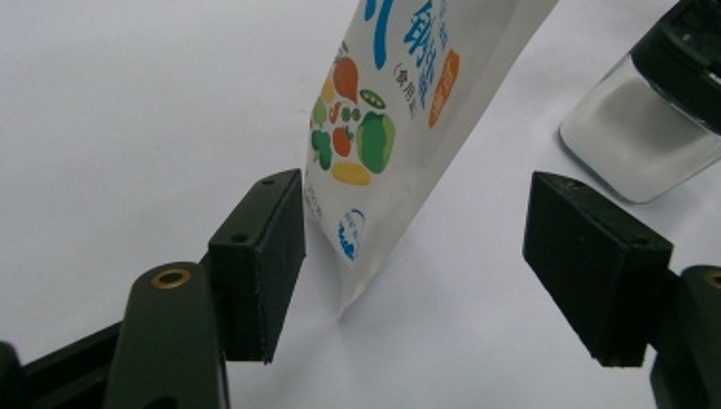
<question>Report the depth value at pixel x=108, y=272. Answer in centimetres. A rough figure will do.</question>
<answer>Roughly 16cm.</answer>
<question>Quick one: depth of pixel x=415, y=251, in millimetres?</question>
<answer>The depth is 196mm.</answer>
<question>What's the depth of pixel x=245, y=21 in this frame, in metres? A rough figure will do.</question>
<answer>The depth is 0.25m.</answer>
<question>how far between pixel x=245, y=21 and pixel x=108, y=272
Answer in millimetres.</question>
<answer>About 165mm, straight-line.</answer>
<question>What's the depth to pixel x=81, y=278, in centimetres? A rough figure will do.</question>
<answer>I'd estimate 16cm.</answer>
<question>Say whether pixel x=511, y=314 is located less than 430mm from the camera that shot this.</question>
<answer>yes</answer>
